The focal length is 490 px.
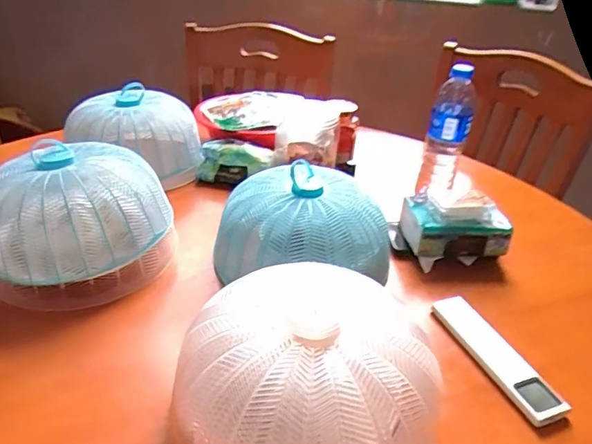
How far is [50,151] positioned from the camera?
2.030 feet

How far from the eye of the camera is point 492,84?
3.965 feet

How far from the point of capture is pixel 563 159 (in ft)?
3.621

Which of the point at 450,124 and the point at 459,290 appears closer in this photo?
the point at 459,290

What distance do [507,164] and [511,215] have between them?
419mm

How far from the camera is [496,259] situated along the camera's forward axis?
0.710 metres

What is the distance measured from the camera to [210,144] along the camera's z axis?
88.2 cm

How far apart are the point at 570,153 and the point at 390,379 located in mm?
942

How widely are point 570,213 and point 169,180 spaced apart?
0.718 m

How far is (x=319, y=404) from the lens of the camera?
35.7cm

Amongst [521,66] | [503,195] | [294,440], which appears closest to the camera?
[294,440]

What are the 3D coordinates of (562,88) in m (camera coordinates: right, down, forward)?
(0.598, -0.299, 1.089)

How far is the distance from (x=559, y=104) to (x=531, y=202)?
34.9 cm

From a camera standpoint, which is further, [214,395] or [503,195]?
[503,195]

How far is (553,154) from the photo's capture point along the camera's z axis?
3.682 ft

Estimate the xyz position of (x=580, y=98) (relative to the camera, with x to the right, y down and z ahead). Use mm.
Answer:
(621, -269, 1059)

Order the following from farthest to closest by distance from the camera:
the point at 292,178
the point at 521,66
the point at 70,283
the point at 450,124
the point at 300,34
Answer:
the point at 300,34 → the point at 521,66 → the point at 450,124 → the point at 292,178 → the point at 70,283

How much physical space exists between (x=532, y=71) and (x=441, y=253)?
0.709 m

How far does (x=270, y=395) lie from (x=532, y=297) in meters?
0.451

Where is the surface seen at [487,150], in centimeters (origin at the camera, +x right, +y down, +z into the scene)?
(49.3, -18.4, 124.8)

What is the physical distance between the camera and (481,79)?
121.7cm

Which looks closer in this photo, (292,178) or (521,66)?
(292,178)

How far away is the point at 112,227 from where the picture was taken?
65.5cm
